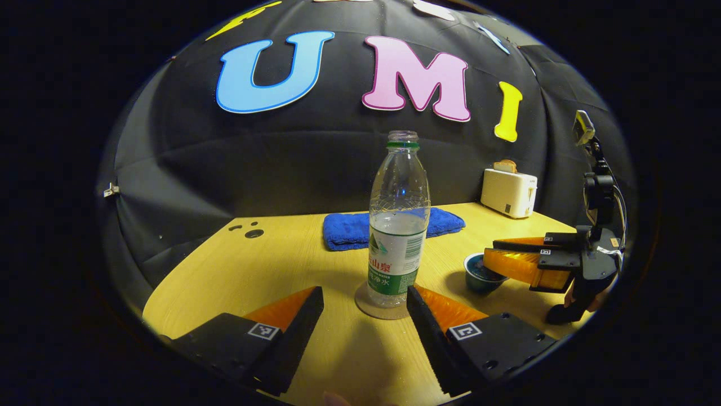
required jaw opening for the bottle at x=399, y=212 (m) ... 0.056
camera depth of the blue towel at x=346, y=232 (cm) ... 39.0
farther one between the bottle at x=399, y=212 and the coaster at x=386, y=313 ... coaster
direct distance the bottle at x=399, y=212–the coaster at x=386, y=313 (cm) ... 15.4
